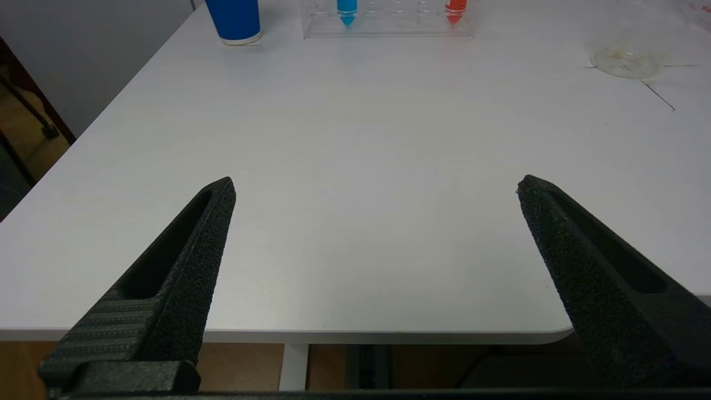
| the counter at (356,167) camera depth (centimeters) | 33.9 |
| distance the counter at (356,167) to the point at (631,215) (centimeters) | 23.6 |
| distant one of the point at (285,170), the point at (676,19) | point at (676,19) |
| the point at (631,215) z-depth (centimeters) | 29.4 |
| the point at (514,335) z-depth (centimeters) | 22.6 |
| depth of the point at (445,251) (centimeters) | 27.4 |
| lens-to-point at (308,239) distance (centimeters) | 28.5 |
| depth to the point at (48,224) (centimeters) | 30.1 |
